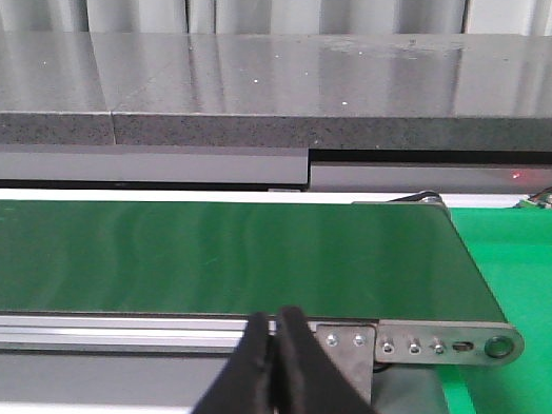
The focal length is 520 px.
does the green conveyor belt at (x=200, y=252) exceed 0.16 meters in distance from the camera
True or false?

true

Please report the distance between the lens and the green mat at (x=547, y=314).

41 centimeters.

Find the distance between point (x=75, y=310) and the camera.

Estimated at 31 centimeters.

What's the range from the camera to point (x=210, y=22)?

Looks like 115 centimeters.

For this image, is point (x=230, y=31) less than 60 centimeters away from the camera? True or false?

false

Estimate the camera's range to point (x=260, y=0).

It's roughly 112 centimeters from the lens.

